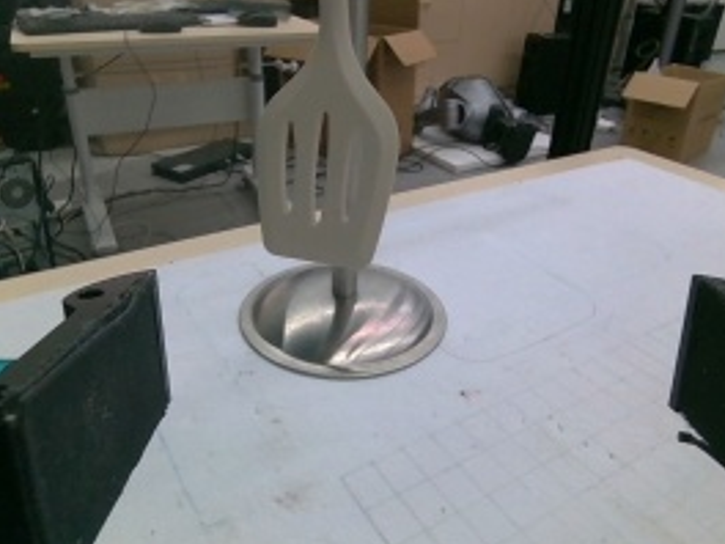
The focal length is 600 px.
Nearer to camera: the point at <707, 416>, or the point at <567, 309>?
the point at <707, 416>

Nearer to camera: the point at <81, 254>, or the point at <270, 320>?
the point at <270, 320>

Nearer to camera: the point at <4, 111>, or the point at <600, 83>?
the point at <600, 83>

Give the depth of the point at <325, 320> relative to the camera. Use metres.
about 0.419 metres

